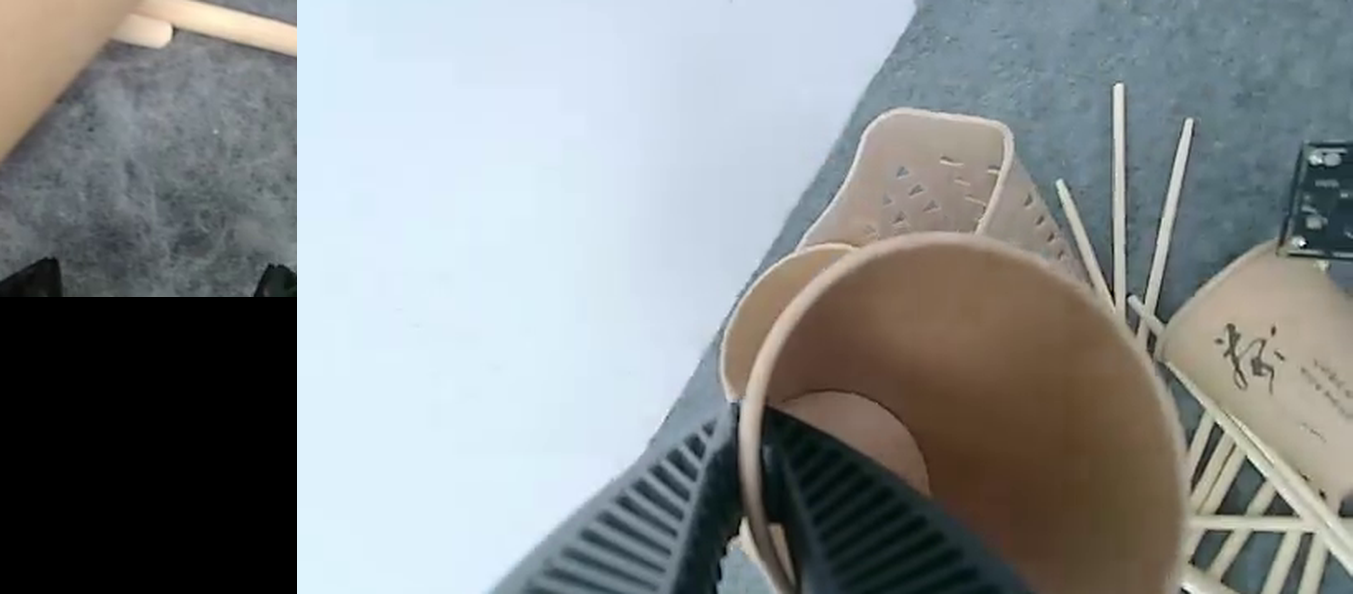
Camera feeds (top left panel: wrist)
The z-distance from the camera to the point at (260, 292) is 128mm.
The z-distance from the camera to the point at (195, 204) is 137mm.
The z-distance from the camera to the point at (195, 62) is 136mm.
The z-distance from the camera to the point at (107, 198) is 133mm.
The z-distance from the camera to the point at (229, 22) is 135mm.
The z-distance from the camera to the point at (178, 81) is 135mm.
